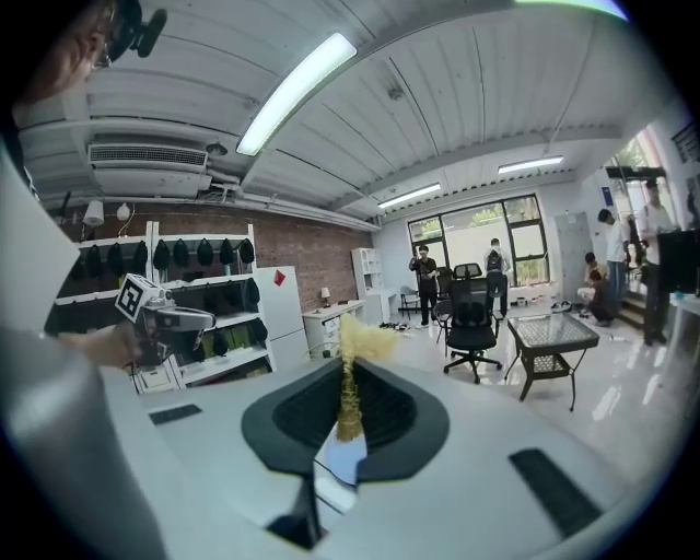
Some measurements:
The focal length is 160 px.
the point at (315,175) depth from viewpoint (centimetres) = 235.6
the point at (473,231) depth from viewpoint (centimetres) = 359.0
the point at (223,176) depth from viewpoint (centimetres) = 156.0
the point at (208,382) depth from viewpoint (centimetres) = 138.6
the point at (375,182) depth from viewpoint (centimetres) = 275.4
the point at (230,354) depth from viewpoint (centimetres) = 147.0
